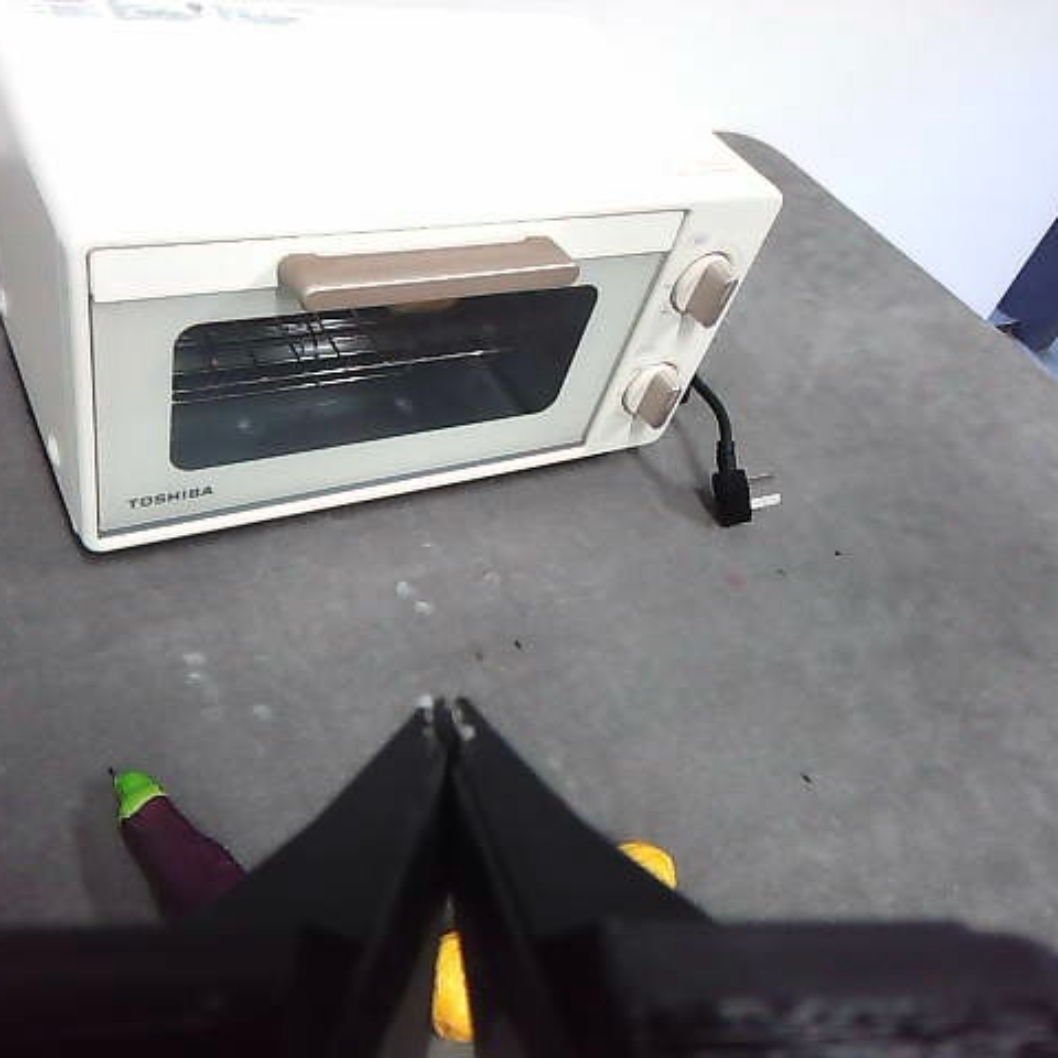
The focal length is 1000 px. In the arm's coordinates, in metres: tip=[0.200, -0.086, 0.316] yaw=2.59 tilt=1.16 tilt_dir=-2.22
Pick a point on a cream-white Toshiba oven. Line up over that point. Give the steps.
Cream-white Toshiba oven: pixel (325, 254)
Where the gripper would land: below the image
Offset right in the image ≈ -0.028 m
Offset up in the image ≈ 0.309 m
Image right, in the arm's axes = (cos(yaw), sin(yaw)) = (cos(2.59), sin(2.59)) = (-0.852, 0.524)
Image up, in the arm's axes = (-sin(yaw), cos(yaw)) = (-0.524, -0.852)
Move = offset right · image right + offset up · image up = -0.028 · (-0.852, 0.524) + 0.309 · (-0.524, -0.852) = (-0.138, -0.278) m
Goal = tip + move = (0.200, -0.086) + (-0.138, -0.278) = (0.062, -0.364) m
Length of the move = √((-0.138)² + (-0.278)²) = 0.310 m
Lined up already (within 0.02 m)? 0.310 ≥ 0.02, so no
